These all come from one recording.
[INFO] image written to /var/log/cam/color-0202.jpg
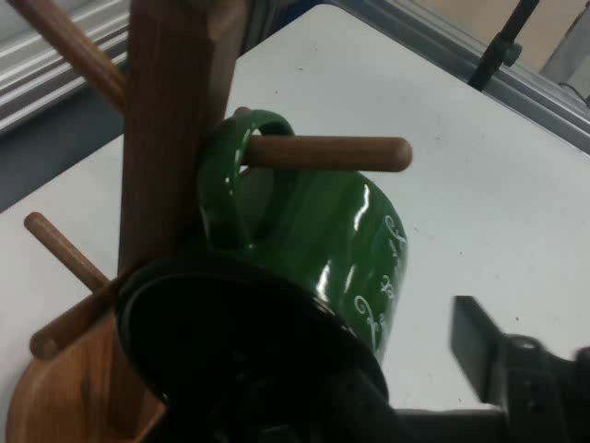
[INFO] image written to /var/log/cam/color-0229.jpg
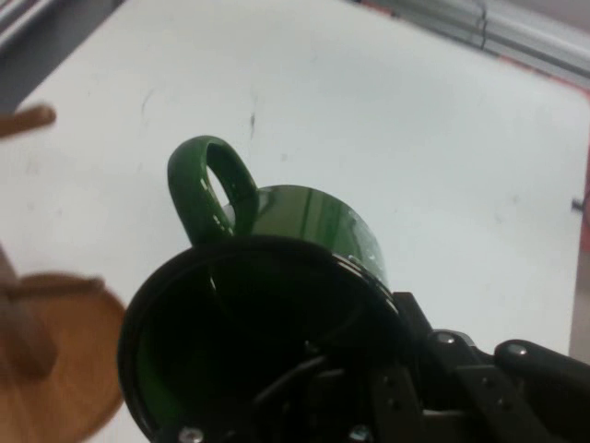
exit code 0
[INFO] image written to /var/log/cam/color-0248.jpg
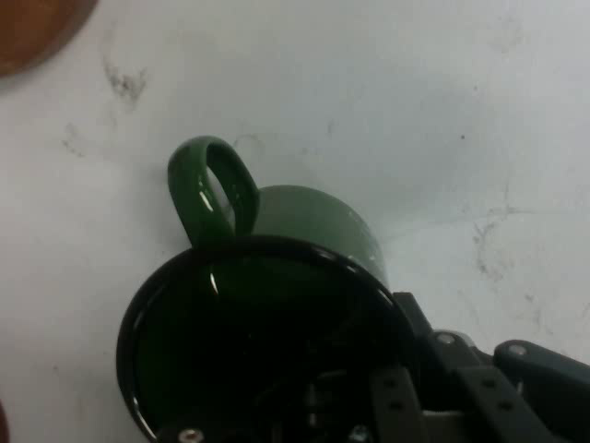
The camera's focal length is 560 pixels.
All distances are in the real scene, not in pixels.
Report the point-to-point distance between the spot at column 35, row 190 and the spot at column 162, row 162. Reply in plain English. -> That's roughly 3 in.
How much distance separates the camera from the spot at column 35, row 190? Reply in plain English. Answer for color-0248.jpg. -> It's 11 in away.
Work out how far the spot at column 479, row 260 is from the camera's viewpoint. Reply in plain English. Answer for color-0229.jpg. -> Somewhere near 23 in.
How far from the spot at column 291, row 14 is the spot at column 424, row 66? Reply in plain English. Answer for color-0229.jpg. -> They're about 8 in apart.
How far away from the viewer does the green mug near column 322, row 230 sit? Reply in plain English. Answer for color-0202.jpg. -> The camera is 7 in from the green mug near column 322, row 230.
